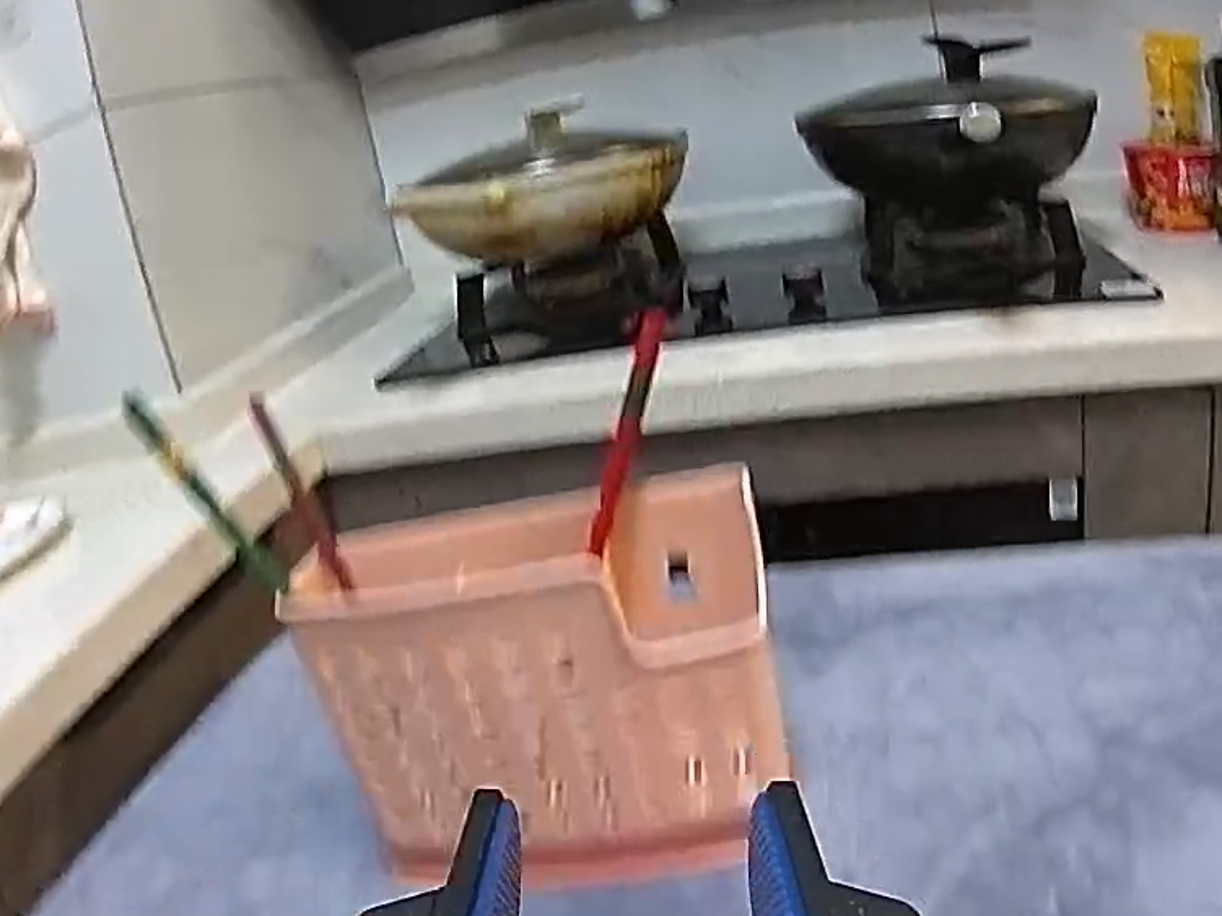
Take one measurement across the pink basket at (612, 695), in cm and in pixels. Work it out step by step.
Real size: about 15.8 cm
Edge pixels: (507, 506), (571, 878)
Apparent size = sqrt((571 - 507)^2 + (878 - 506)^2) = 377 px
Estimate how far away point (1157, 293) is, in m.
0.789
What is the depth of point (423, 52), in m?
1.215
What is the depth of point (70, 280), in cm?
86.8
